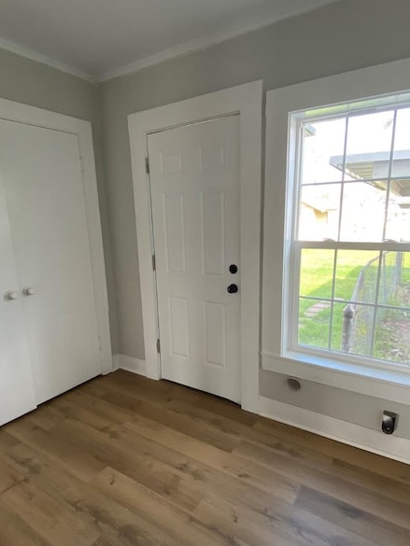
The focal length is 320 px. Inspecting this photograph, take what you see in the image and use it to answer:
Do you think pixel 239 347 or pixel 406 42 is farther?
pixel 239 347

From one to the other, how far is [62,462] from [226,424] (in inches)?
40.0

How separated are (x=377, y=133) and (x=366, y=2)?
58cm

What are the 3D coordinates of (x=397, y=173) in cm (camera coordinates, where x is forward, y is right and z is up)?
(164, 96, 49)

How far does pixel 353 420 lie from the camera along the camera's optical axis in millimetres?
1849

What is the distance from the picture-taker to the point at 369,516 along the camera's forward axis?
1413 millimetres

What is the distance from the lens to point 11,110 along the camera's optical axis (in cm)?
212

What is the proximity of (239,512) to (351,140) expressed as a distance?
1956 millimetres

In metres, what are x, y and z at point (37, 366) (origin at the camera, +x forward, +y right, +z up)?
(2.34, -1.22, -0.69)

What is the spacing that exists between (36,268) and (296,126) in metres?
1.92

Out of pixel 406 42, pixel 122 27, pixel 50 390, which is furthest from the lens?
pixel 50 390

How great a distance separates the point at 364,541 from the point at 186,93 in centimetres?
261

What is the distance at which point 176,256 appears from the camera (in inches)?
96.4

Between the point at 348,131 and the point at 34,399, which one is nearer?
the point at 348,131

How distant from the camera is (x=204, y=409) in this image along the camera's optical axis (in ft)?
7.53

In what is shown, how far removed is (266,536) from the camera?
134 cm

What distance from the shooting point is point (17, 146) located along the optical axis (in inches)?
85.0

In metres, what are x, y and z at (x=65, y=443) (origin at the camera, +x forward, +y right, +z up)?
(1.96, -0.86, -1.07)

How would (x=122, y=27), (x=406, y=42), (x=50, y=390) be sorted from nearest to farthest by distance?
(x=406, y=42)
(x=122, y=27)
(x=50, y=390)

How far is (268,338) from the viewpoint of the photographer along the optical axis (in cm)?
206

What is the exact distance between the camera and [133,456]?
6.02ft

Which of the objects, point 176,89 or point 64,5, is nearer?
point 64,5

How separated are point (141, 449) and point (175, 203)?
1.64 meters
